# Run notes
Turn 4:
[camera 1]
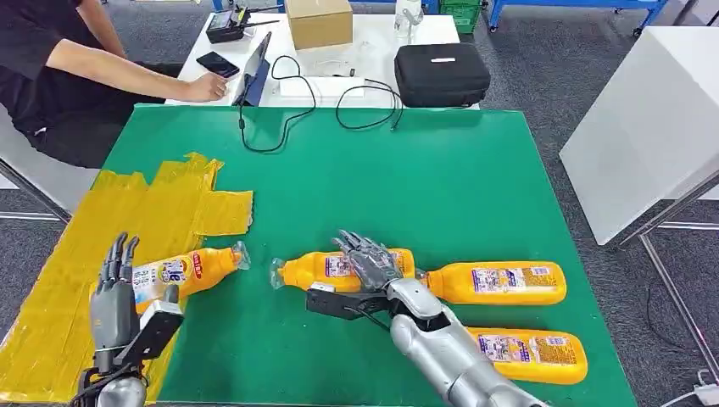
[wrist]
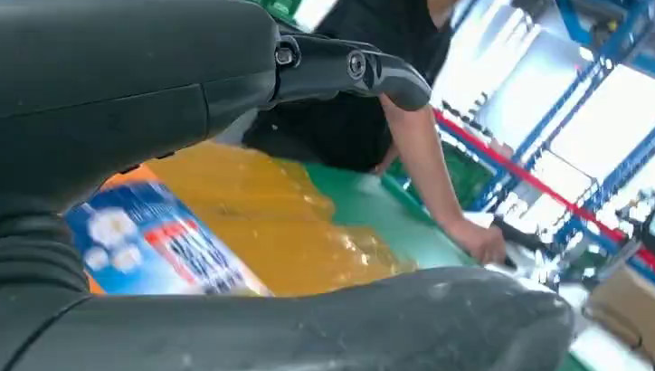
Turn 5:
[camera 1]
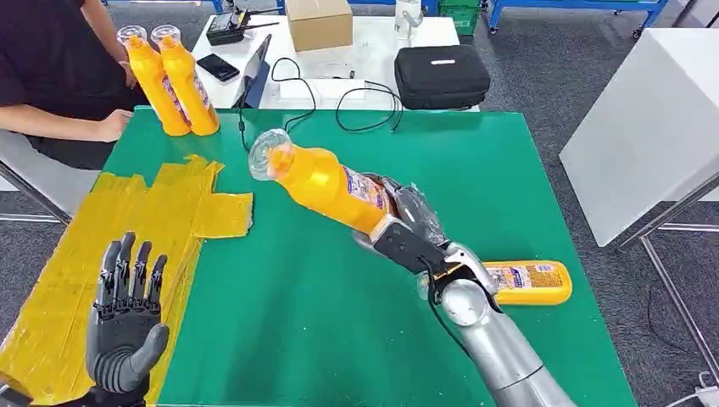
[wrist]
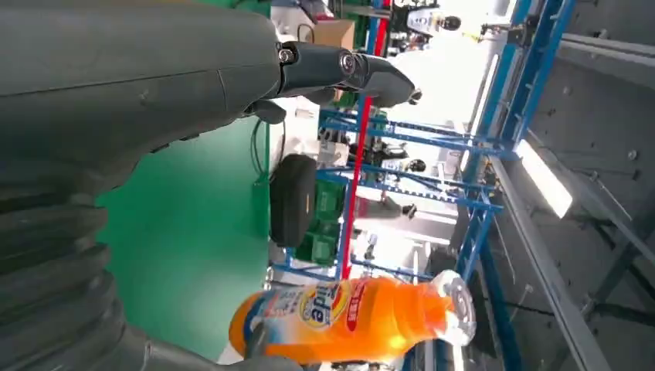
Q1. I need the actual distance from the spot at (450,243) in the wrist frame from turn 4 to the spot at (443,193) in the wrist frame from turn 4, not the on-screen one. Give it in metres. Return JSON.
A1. {"estimate_m": 0.104}

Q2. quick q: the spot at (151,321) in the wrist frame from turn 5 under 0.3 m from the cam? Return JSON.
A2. {"estimate": false}

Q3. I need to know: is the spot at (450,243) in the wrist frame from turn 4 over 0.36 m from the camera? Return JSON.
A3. {"estimate": true}

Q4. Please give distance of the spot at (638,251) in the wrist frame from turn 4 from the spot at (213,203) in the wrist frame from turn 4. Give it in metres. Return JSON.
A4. {"estimate_m": 2.094}

